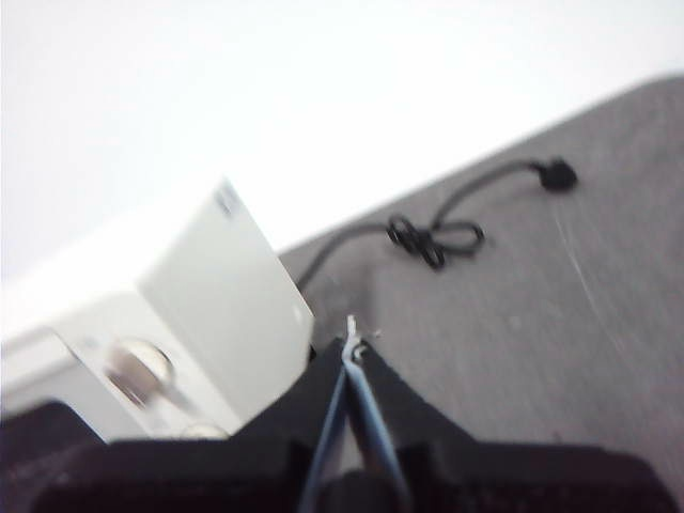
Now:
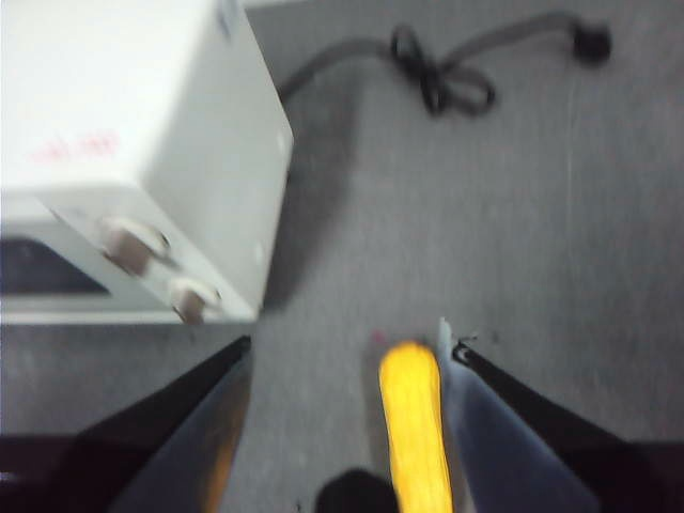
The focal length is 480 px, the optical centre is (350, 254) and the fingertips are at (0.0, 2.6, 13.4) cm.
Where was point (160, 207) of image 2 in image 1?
[159, 316]
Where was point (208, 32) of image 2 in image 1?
[208, 206]
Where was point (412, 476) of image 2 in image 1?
out of view
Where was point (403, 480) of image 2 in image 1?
out of view
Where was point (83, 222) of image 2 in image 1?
[95, 356]
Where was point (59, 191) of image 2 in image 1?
[71, 315]
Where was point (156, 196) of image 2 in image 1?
[153, 299]
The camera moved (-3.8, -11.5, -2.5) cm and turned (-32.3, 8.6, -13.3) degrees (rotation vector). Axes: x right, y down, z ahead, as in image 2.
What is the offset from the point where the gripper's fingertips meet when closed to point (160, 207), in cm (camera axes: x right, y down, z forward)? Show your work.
In image 1: (159, 316)
Lens distortion: small
Without the rotation = (159, 316) rotated by (32.3, -8.6, 13.3) degrees = (61, -44)
Disparity in y = -44 − 207 = -251 px
Pixels from centre = -44 − 254 = -298 px
Depth = (focal length × move down − pixels from centre × move ahead) ÷ disparity = (480 × (-11.5) − (-298) × (-2.5)) ÷ (-251) = (-5520 − 745) ÷ (-251) = -6265 ÷ (-251) = 25.0 cm
Right of the camera = (x − centre x) × depth ÷ focal length = (160 − 350) × 25.0 ÷ 480 = -9.9 cm
Down from the camera = (y − centre y) × depth ÷ focal length = (207 − 254) × 25.0 ÷ 480 = -2.4 cm
Offset = (right, down, depth) − fingertips = (-9.9, -2.4, 25.0) − (0.0, 2.6, 13.4) = (-9.9, -5.0, 11.6) cm
Between the fingers? no
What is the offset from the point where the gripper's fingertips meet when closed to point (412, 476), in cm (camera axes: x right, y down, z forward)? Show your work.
In image 1: out of view, so can't triangulate
Depth by eye ≈ 29.5 cm
Right of the camera ≈ 3.7 cm
Down from the camera ≈ 13.5 cm
Offset = (right, down, depth) − fingertips = (3.7, 13.5, 29.5) − (0.0, 2.6, 13.4) = (3.7, 10.9, 16.1) cm
Between the fingers? no
